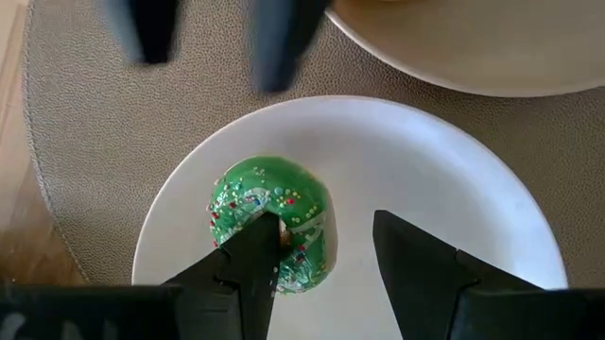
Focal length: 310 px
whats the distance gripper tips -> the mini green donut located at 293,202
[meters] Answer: 0.021 metres from the fingertips.
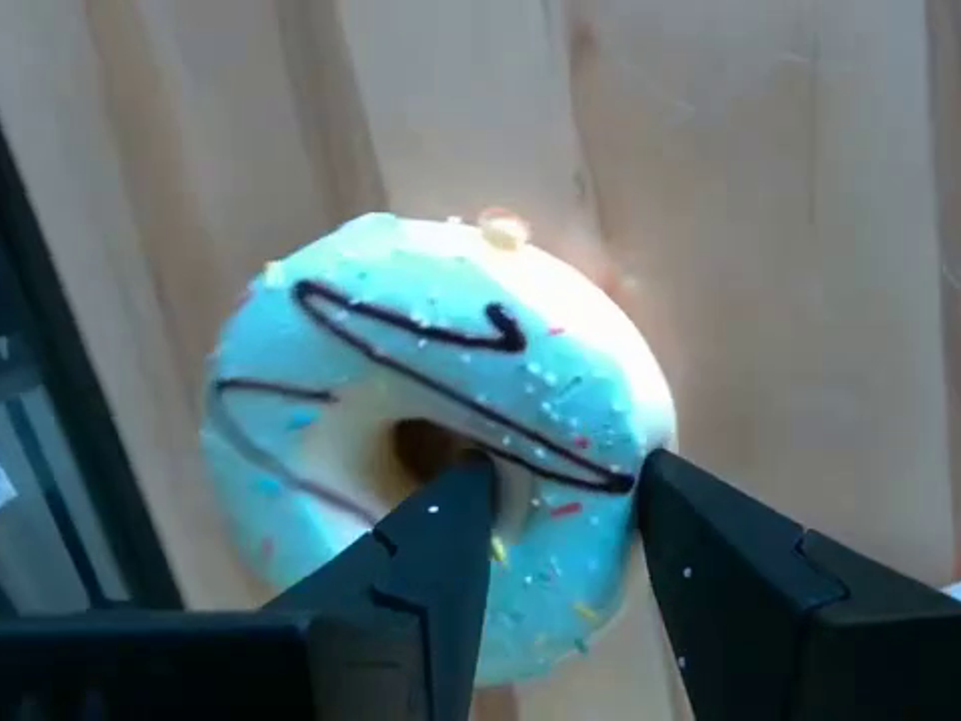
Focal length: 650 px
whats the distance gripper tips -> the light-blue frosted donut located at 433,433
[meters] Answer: 0.025 metres from the fingertips.
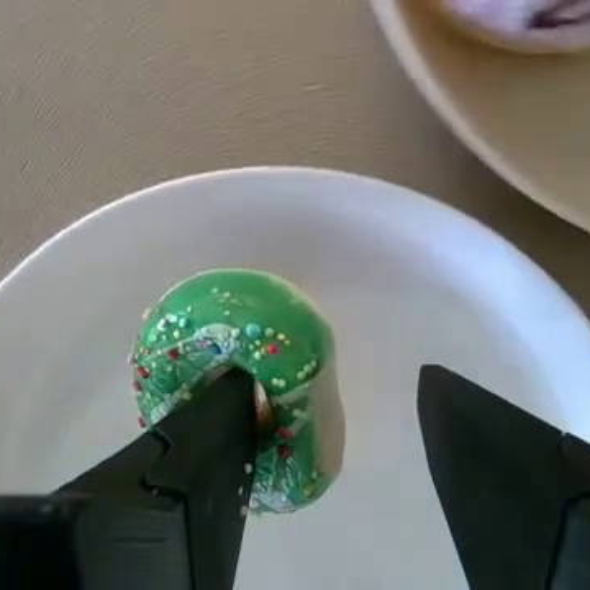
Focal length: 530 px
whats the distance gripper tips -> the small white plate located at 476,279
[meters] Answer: 0.051 metres from the fingertips.
